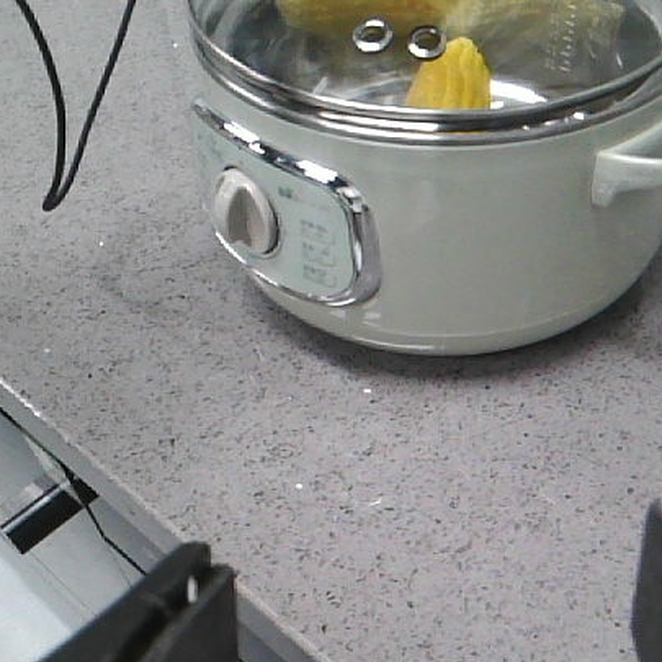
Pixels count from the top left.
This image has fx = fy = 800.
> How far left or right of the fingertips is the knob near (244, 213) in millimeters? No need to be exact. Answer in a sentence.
Laterally, the knob near (244, 213) lies away from the gripper tips by 80 millimetres to the left.
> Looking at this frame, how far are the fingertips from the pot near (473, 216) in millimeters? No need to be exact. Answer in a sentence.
Right now, the pot near (473, 216) is 231 millimetres from the gripper tips.
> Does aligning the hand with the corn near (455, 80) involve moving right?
Yes
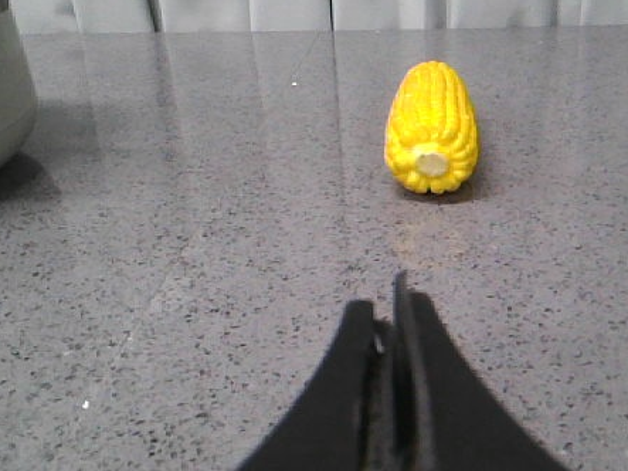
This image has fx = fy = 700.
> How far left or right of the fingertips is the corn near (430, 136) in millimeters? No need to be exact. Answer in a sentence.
Laterally, the corn near (430, 136) lies away from the gripper tips by 23 millimetres to the right.
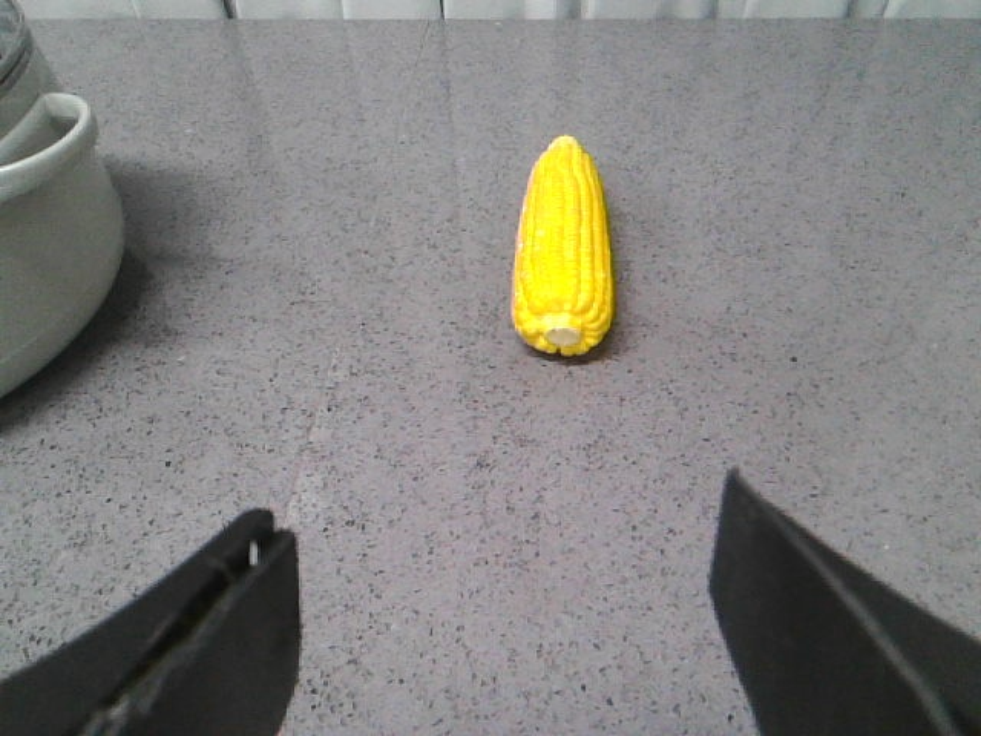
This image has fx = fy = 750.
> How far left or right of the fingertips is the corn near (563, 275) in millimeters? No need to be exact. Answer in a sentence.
Laterally, the corn near (563, 275) lies away from the gripper tips by 33 millimetres to the right.
